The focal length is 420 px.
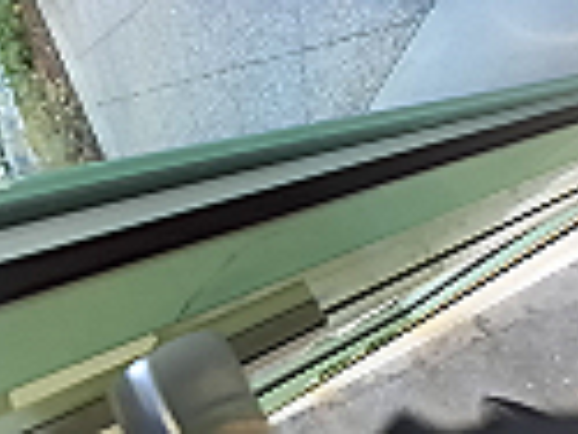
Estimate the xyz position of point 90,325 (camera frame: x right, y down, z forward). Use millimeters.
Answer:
(-85, 47, 178)

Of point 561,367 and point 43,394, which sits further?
point 561,367

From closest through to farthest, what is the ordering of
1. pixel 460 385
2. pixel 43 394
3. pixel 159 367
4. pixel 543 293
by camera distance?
pixel 159 367, pixel 43 394, pixel 543 293, pixel 460 385

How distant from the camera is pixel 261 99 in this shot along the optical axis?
168.7 centimetres

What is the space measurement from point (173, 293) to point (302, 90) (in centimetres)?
145.8

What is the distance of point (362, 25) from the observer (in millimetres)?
1296

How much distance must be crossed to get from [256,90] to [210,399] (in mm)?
1649

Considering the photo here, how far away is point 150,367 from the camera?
142 mm

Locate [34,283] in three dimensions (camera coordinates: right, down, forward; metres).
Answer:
(-0.094, 0.025, 0.153)

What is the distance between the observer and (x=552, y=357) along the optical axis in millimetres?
1006

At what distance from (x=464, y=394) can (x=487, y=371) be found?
13.1 cm

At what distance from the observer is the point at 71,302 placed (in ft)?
0.540

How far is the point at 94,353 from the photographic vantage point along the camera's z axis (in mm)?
189

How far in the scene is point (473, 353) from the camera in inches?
46.14

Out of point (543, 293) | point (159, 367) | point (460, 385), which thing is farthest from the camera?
point (460, 385)

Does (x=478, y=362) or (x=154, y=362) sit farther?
(x=478, y=362)

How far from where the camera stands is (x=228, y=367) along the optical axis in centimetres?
15.3

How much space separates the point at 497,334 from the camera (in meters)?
1.105

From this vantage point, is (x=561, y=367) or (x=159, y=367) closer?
(x=159, y=367)

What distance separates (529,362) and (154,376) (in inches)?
45.79

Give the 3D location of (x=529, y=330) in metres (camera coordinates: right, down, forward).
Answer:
(0.593, 0.280, 1.034)

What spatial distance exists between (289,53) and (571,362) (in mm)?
1275

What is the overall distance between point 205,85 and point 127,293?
1.844 meters
